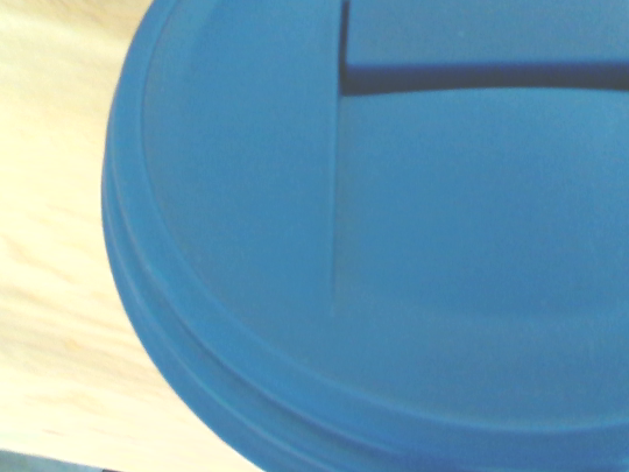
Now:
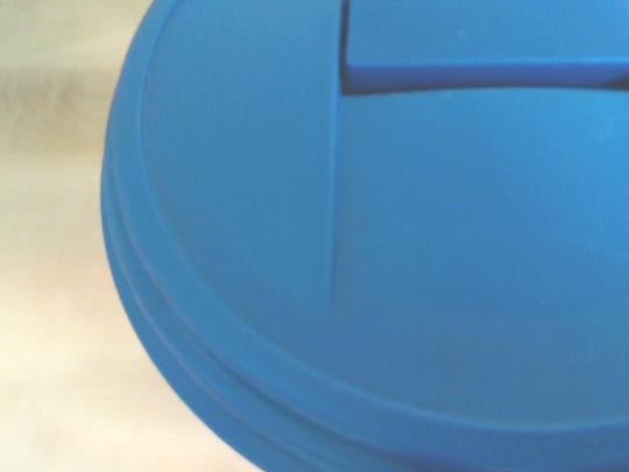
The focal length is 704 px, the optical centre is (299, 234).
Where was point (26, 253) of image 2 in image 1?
[12, 103]
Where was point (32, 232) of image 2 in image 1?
[19, 85]
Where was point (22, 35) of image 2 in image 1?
out of view
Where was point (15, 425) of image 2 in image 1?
out of view
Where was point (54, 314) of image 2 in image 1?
[30, 162]
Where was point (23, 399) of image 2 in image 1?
out of view
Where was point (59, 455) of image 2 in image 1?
[21, 274]
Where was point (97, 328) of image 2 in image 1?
[64, 182]
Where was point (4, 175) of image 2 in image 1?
[0, 26]
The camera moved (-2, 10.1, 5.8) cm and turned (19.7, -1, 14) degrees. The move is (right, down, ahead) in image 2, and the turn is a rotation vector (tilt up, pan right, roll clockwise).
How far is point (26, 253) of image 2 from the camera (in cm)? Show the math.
In image 1: (12, 103)
Lens distortion: small
Corrected for the turn = (12, 103) rotated by (-19.7, 1, -14) degrees = (29, 418)
Disparity in y = 418 - 253 = 165 px
Pixels from centre = 418 - 234 = 184 px
Depth = (focal length * move down - pixels from centre * move ahead) / disparity = (704 * 10.1 - 184 * 5.8) / 165 = (7110.4 - 1067.2) / 165 = 6043.2 / 165 = 36.6 cm
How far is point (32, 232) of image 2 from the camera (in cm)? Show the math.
In image 1: (19, 85)
Lens distortion: small
Corrected for the turn = (19, 85) rotated by (-19.7, 1, -14) degrees = (34, 398)
Disparity in y = 398 - 232 = 166 px
Pixels from centre = 398 - 234 = 164 px
Depth = (focal length * move down - pixels from centre * move ahead) / disparity = (704 * 10.1 - 164 * 5.8) / 166 = (7110.4 - 951.2) / 166 = 6159.2 / 166 = 37.1 cm
